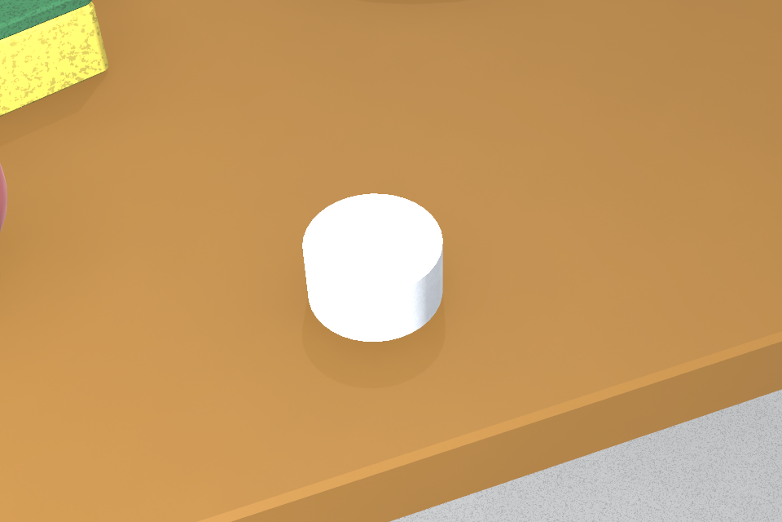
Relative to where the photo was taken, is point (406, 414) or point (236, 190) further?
point (236, 190)

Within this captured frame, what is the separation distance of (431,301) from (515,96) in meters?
0.109

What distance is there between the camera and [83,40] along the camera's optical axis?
0.451 metres

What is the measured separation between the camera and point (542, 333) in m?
0.374

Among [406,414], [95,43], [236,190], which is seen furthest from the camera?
[95,43]

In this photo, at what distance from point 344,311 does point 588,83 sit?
0.477 feet

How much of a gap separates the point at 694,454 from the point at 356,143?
822 mm

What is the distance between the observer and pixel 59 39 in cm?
44.4

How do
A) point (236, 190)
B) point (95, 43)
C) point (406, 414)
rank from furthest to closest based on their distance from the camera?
point (95, 43)
point (236, 190)
point (406, 414)

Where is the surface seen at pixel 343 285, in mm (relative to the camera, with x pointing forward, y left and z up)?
(360, 14, -7)

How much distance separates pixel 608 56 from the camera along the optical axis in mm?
464

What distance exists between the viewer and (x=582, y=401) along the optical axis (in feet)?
1.172

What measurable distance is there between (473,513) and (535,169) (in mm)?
757

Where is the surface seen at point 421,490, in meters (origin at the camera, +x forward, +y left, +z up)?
(0.358, -0.009, -0.065)

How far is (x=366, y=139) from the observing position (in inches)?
17.18

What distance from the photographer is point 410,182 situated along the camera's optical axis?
421 millimetres

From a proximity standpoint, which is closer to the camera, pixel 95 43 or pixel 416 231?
pixel 416 231

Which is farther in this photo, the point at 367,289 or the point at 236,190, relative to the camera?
the point at 236,190

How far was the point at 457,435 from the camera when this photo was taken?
0.349 m

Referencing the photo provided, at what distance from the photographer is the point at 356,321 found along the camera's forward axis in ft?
1.206

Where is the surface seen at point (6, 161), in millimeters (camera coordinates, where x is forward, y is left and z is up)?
(434, 133, 34)
